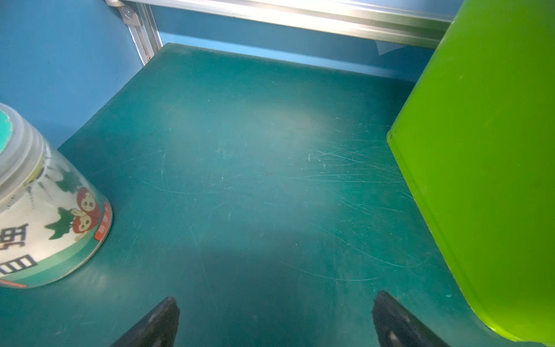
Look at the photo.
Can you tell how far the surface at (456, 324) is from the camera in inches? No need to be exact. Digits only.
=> 6
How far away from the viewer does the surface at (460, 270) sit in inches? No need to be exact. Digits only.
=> 6
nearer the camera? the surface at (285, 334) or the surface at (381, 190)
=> surface at (285, 334)
